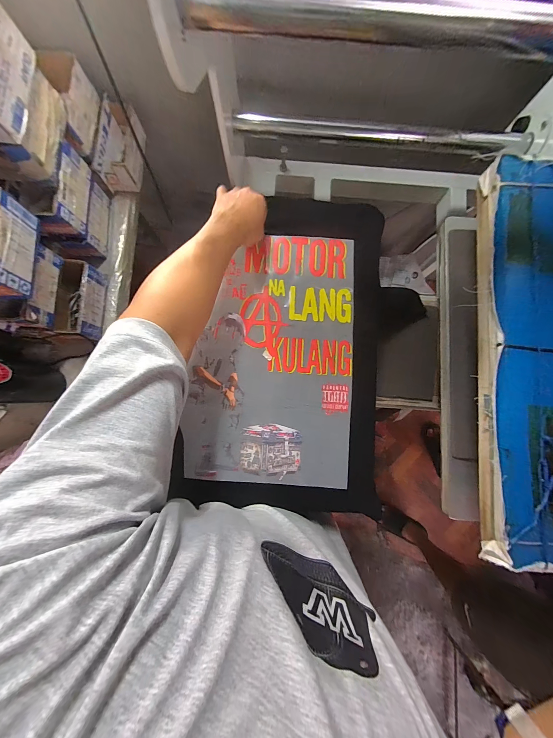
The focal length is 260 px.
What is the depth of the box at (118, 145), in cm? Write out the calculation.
Endpoints: (128, 105), (118, 193)
Actual size ~ 20.6 cm
Size in pixels = sqrt((128 - 118)**2 + (193 - 105)**2) = 89 px
Depth = focal length * actual size / size in pixels = 260 * 20.6 / 89 = 60.2 cm
